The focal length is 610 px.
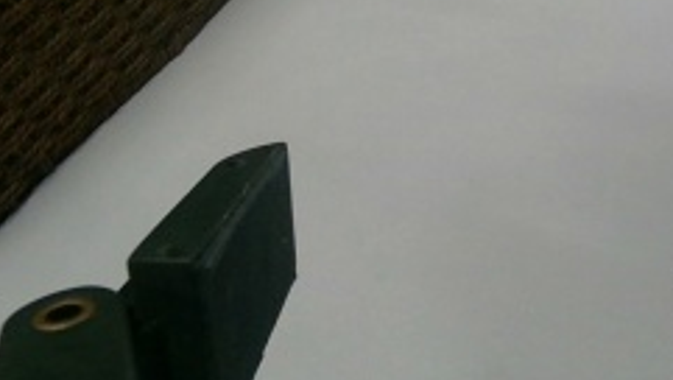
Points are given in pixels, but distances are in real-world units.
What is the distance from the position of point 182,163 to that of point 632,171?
0.22 m

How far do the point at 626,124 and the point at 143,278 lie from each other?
7.67 inches

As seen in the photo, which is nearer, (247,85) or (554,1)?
(554,1)

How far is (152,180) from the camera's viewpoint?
32.9cm

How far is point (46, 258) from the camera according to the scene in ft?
1.09

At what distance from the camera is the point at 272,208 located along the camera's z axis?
0.316 ft

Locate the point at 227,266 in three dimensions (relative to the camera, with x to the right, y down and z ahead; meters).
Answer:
(-0.013, 0.009, 0.079)

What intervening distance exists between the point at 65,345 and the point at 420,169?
7.61 inches

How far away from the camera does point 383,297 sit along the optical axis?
0.22m

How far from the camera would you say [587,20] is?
0.826ft

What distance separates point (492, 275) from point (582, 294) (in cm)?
3.2

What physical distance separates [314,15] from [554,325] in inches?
9.14

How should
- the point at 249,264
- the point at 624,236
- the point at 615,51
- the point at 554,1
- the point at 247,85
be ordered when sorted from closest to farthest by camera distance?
the point at 249,264 < the point at 624,236 < the point at 615,51 < the point at 554,1 < the point at 247,85

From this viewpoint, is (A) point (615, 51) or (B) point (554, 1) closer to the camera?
(A) point (615, 51)

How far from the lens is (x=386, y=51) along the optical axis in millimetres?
302

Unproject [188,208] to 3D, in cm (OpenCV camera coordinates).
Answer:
(-1.9, 0.2, 8.6)

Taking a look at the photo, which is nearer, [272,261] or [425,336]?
[272,261]

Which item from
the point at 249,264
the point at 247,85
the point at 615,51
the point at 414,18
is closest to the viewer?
the point at 249,264

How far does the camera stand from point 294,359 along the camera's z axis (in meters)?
0.23

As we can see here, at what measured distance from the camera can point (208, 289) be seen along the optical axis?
0.07 meters

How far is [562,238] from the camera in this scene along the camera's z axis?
20.3cm

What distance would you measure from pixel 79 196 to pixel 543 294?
0.26 meters

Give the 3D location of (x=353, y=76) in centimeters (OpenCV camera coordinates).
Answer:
(0.9, -5.7, 30.4)
